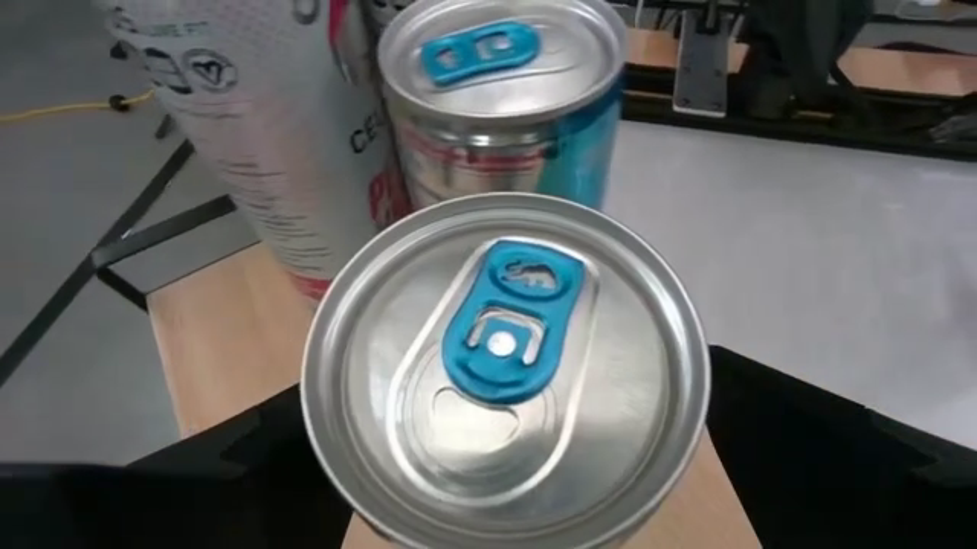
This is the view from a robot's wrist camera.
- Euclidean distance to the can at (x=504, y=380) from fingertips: 3.3 cm
